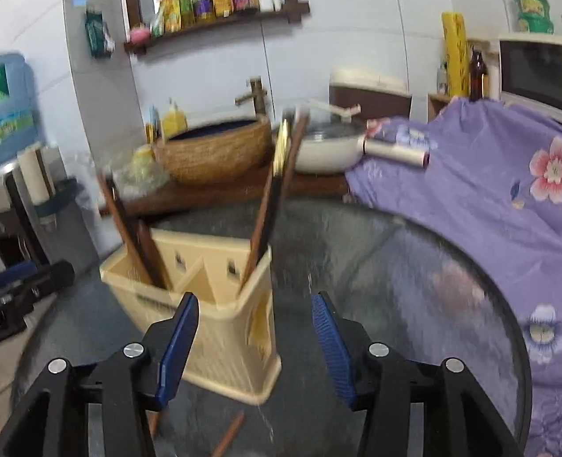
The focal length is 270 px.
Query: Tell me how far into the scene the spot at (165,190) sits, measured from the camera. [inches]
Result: Measured from the camera, the spot at (165,190) is 31.5 inches away.
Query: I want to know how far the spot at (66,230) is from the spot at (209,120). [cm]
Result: The distance from the spot at (66,230) to the spot at (209,120) is 73.3 centimeters.
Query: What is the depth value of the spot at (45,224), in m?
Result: The distance between the lens and the spot at (45,224) is 0.619 meters.
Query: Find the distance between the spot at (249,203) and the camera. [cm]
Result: The estimated depth of the spot at (249,203) from the camera is 66.1 centimeters.
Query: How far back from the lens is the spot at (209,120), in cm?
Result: From the viewpoint of this photo, the spot at (209,120) is 106.3 centimeters away.
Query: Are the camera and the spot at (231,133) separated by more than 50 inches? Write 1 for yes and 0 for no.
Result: 0
